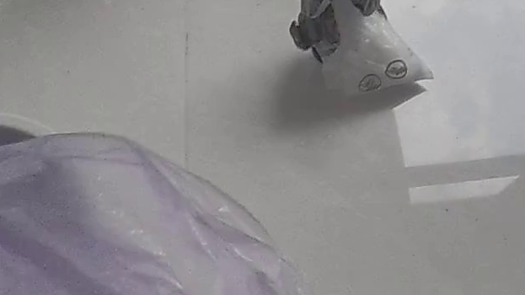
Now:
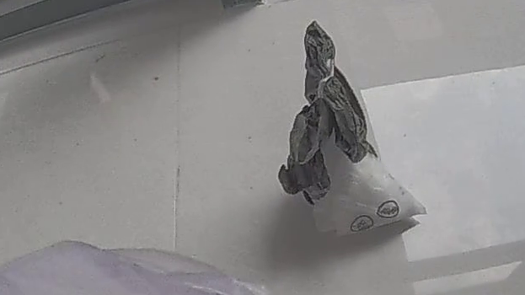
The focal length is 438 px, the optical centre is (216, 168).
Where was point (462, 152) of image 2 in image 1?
[469, 26]
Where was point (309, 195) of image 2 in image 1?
[319, 51]
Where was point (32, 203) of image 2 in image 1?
[39, 74]
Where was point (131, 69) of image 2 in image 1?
out of view
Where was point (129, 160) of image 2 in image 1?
[137, 28]
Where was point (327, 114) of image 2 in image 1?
out of view
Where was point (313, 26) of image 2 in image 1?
out of view
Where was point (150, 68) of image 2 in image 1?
out of view
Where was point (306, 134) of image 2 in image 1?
out of view
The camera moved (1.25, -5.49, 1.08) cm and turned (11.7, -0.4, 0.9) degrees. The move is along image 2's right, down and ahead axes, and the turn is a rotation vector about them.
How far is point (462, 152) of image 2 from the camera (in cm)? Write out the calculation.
Same point in image 1: (469, 26)
Lens distortion: too large to triangulate
Depth ≈ 45.4 cm
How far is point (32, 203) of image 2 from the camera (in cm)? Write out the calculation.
Same point in image 1: (39, 74)
Lens distortion: too large to triangulate
Depth ≈ 58.4 cm
